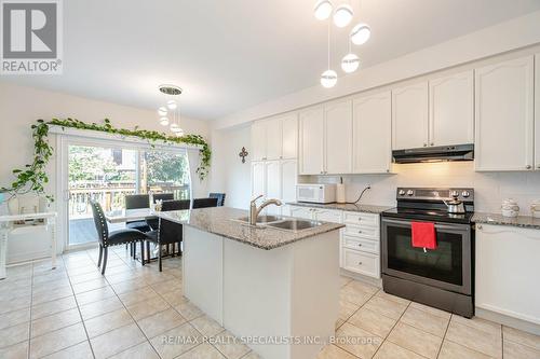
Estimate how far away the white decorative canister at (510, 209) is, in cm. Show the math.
Endpoints: (500, 208), (519, 208)
True size ≈ 17.3 cm
Size in the image = 519 − 500 = 19 px
Focal length ≈ 240 px
Distance = focal length × true size / size in the image = 240 × 17.3 / 19 = 218.5 cm
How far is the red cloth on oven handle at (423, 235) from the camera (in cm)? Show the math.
Endpoints: (424, 221), (424, 249)
True size ≈ 27.2 cm
Size in the image = 249 − 221 = 28 px
Distance = focal length × true size / size in the image = 240 × 27.2 / 28 = 233.1 cm
